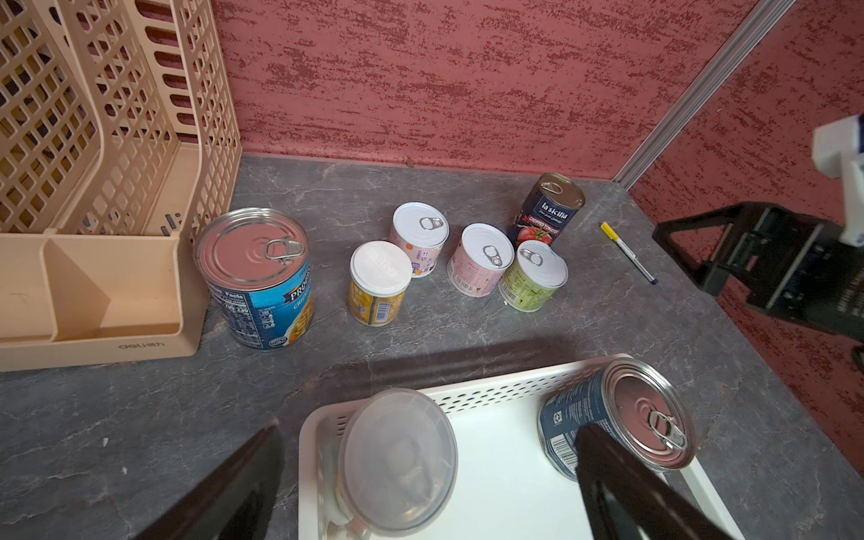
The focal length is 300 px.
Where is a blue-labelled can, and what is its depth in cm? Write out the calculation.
Pixel: (253, 244)
Edges: (232, 211), (297, 339)
Size in pixels = sqrt((297 - 232)^2 + (339 - 211)^2) = 144 px
Physical size ≈ 13.0 cm
Depth = focal length * physical size / size in pixels = 300 * 13.0 / 144 = 27.1 cm
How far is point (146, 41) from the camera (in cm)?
34.9
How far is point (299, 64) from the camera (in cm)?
43.0
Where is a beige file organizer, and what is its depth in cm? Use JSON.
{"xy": [121, 136], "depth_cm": 31.6}
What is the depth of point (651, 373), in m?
0.287
